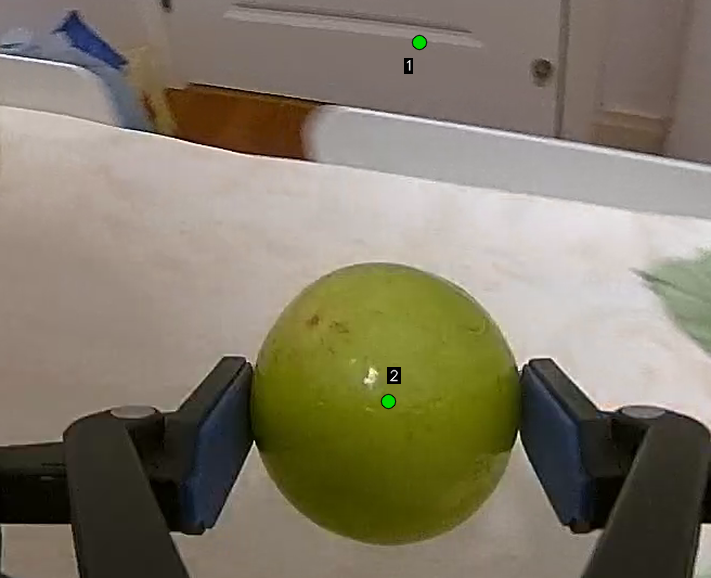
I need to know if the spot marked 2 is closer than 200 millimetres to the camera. yes
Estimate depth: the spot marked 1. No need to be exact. Close to 1324 millimetres.
